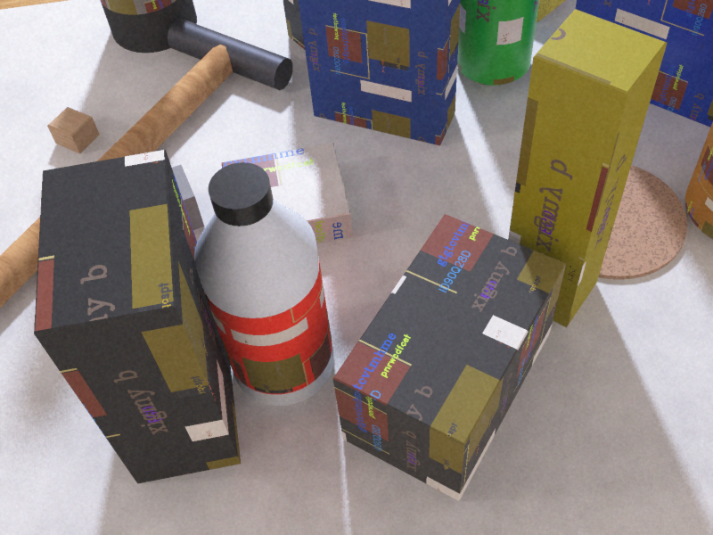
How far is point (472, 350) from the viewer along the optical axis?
1.494ft

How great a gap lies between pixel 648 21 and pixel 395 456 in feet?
1.195

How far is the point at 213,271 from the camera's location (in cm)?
43.5

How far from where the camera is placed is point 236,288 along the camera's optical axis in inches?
17.02

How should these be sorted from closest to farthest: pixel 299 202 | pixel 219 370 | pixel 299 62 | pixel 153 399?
pixel 153 399, pixel 219 370, pixel 299 202, pixel 299 62

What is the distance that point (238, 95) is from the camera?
2.288 feet

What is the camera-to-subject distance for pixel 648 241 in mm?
581

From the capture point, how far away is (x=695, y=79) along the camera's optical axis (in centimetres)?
62.4

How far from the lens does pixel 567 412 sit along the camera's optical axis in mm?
515

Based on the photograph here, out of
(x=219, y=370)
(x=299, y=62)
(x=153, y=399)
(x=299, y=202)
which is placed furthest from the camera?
(x=299, y=62)

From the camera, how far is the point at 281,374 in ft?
1.630

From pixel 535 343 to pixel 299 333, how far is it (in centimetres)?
14.2

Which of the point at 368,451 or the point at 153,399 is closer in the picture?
the point at 153,399

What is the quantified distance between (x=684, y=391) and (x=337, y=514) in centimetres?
22.3

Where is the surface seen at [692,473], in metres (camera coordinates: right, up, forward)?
(0.193, -0.118, 0.488)

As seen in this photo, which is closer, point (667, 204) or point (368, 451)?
point (368, 451)

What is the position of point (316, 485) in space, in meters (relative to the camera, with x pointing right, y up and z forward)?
(-0.023, -0.127, 0.497)

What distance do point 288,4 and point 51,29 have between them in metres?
0.226

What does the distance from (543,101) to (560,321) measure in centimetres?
17.6

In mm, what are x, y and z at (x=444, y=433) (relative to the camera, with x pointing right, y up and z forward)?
(44, -84, 428)

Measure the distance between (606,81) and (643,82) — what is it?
0.023 meters

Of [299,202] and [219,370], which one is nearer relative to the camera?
[219,370]

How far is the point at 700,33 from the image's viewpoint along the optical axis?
0.595 meters
